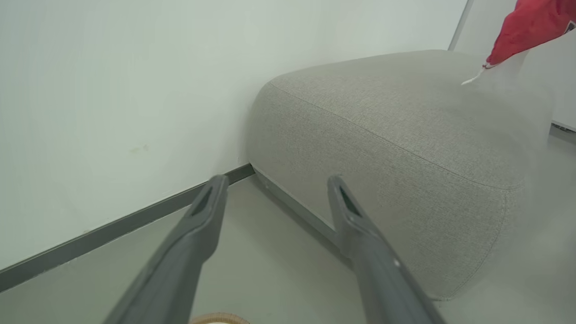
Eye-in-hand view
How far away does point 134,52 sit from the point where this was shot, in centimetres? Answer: 41.6 cm
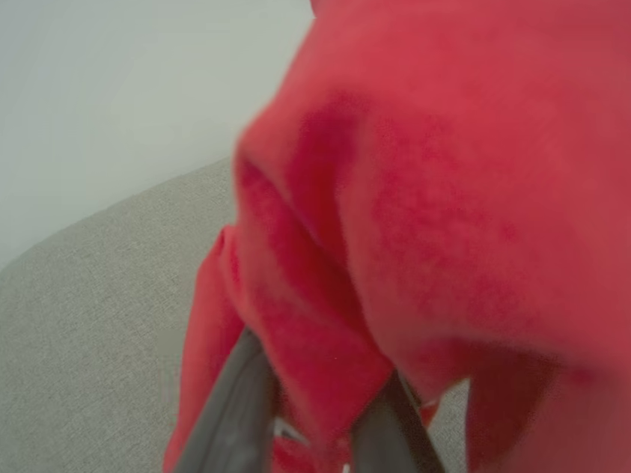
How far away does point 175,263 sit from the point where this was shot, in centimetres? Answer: 26.0 cm
